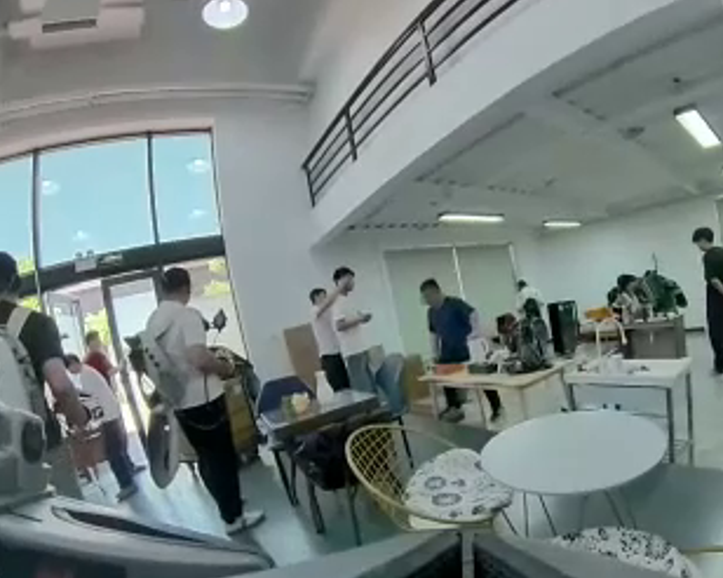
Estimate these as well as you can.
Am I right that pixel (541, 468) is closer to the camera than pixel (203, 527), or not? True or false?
True.

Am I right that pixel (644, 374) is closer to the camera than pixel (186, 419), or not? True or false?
True.

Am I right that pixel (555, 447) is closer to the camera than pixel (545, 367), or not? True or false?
True.

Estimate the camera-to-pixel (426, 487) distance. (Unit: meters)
Approx. 1.16 m.

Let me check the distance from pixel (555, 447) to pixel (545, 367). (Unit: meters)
Approx. 2.20 m.

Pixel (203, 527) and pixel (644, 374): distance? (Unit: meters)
Approx. 3.04 m.

